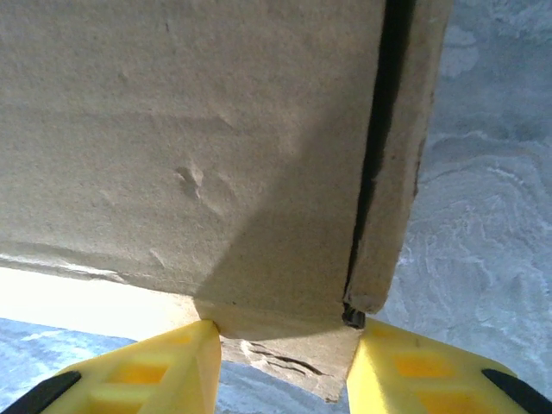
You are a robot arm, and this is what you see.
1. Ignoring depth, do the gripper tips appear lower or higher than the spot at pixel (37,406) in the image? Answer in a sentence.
In the image, the gripper tips appear higher than the spot at pixel (37,406).
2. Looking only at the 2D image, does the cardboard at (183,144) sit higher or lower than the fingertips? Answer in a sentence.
In the 2D image, the cardboard at (183,144) appears higher than the fingertips.
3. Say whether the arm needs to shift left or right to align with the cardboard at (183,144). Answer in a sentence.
For alignment with the cardboard at (183,144), the direction of travel is left.
